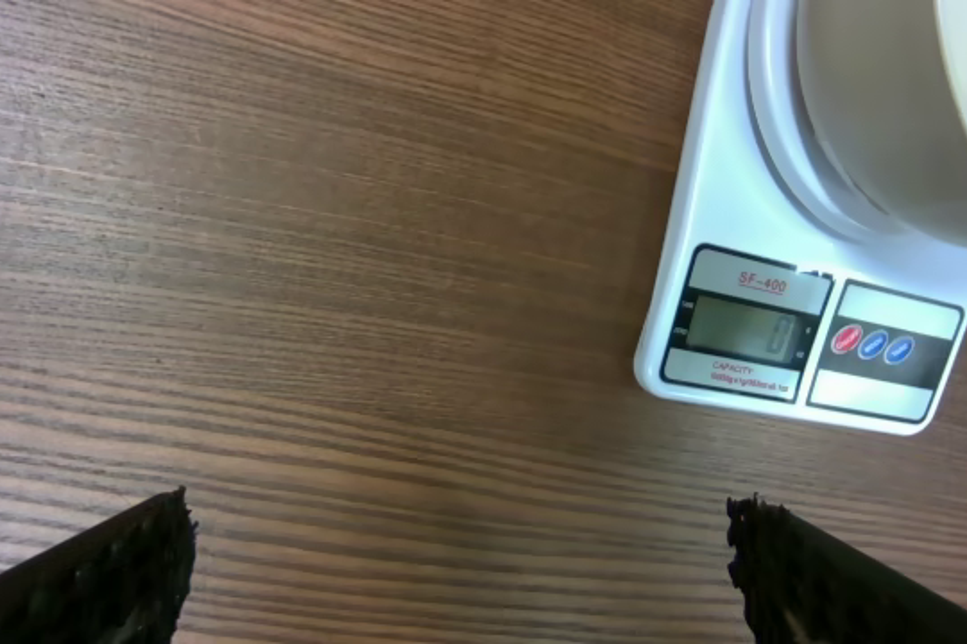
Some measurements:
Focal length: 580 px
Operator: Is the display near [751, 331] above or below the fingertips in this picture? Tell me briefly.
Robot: In the picture, the display near [751, 331] is above the fingertips.
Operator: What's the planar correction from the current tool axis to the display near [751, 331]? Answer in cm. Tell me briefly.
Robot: It's 11.0 cm right and 3.2 cm down.
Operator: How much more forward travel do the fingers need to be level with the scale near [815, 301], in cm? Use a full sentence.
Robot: Looking down the gripper's axis, the fingertips are behind the scale near [815, 301] by 14.4 cm.
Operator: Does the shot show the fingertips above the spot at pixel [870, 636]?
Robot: Yes.
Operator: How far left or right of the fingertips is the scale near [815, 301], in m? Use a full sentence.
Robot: Measured left/right from the fingertips, the scale near [815, 301] sits 0.139 m right.
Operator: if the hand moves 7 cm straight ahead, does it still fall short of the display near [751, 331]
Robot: yes
